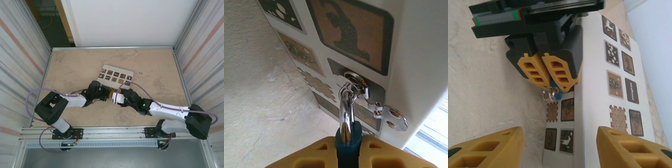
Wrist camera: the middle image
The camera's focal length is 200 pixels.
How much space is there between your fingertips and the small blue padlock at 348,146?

18mm.

